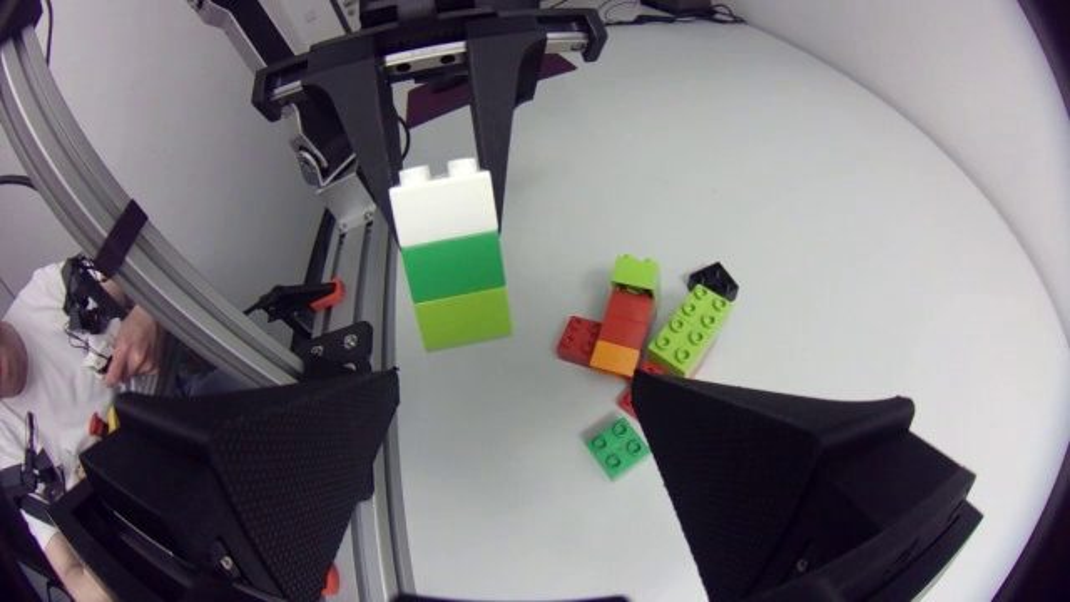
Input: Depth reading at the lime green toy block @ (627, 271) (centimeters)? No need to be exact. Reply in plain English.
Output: Around 25 centimeters.
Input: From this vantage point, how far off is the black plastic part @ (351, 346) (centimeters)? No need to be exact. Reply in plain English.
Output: Close to 30 centimeters.
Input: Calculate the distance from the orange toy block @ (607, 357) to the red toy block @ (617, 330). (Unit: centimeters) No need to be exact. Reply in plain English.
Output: approx 2 centimeters
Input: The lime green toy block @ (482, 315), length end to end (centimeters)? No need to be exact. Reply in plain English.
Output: around 3 centimeters
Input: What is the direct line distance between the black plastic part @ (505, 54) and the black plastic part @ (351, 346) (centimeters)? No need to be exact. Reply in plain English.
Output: My estimate is 27 centimeters.
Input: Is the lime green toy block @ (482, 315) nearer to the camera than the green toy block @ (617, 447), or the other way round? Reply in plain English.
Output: The nearer one is the lime green toy block.
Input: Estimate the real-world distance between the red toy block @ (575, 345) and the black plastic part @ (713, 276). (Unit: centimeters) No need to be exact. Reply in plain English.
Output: roughly 13 centimeters
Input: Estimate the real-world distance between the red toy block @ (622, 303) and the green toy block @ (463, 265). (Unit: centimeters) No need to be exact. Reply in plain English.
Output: That's roughly 17 centimeters.
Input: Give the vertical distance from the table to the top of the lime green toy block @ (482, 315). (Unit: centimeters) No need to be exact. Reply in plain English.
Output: It reaches 18 centimeters.
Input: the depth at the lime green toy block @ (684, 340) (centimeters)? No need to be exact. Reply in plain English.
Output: 23 centimeters, roughly.
